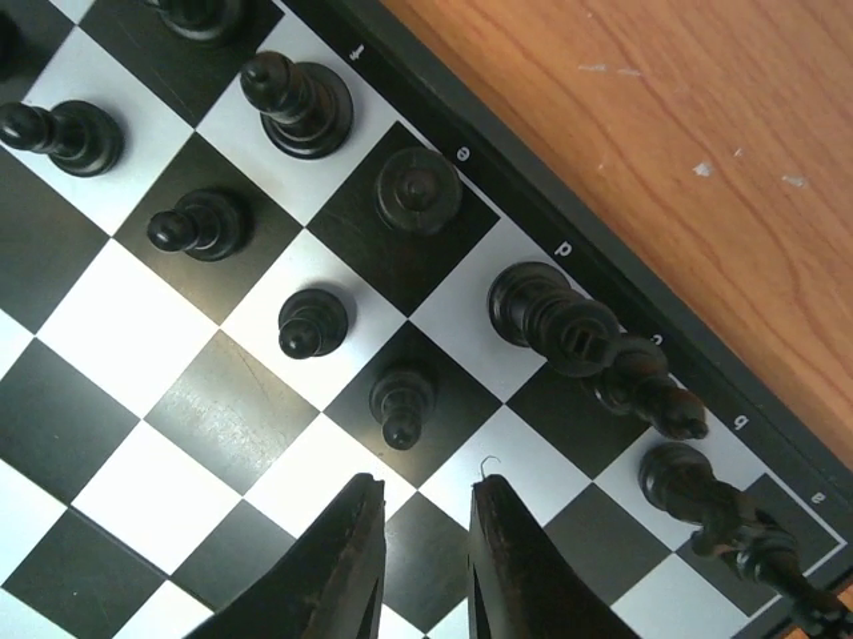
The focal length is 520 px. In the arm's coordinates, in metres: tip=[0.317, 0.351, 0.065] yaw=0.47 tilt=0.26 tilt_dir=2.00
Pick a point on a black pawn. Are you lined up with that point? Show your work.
Black pawn: pixel (303, 100)
Going straight down, the gripper lands at: (432, 430)
Gap right in the image ≈ -0.023 m
Gap up in the image ≈ 0.071 m
Image right, in the arm's axes = (cos(yaw), sin(yaw)) = (cos(0.47), sin(0.47)) = (0.892, 0.453)
Image up, in the arm's axes = (-sin(yaw), cos(yaw)) = (-0.453, 0.892)
Move = gap right · image right + gap up · image up = -0.023 · (0.892, 0.453) + 0.071 · (-0.453, 0.892) = (-0.053, 0.053) m
New position = tip + move = (0.317, 0.351) + (-0.053, 0.053) = (0.264, 0.404) m
Distance to move = √((-0.053)² + 0.053²) = 0.075 m
Lined up (within 0.02 m)? 0.075 ≥ 0.02, so no
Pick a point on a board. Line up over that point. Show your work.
Board: pixel (173, 451)
Going straight down, the gripper lands at: (432, 430)
Gap right in the image ≈ -0.064 m
Gap up in the image ≈ -0.007 m
Image right, in the arm's axes = (cos(yaw), sin(yaw)) = (cos(0.47), sin(0.47)) = (0.892, 0.453)
Image up, in the arm's axes = (-sin(yaw), cos(yaw)) = (-0.453, 0.892)
Move = gap right · image right + gap up · image up = -0.064 · (0.892, 0.453) + (-0.007) · (-0.453, 0.892) = (-0.054, -0.035) m
New position = tip + move = (0.317, 0.351) + (-0.054, -0.035) = (0.263, 0.316) m
Distance to move = √((-0.054)² + (-0.035)²) = 0.064 m
Lined up already (within 0.02 m)? 0.064 ≥ 0.02, so no
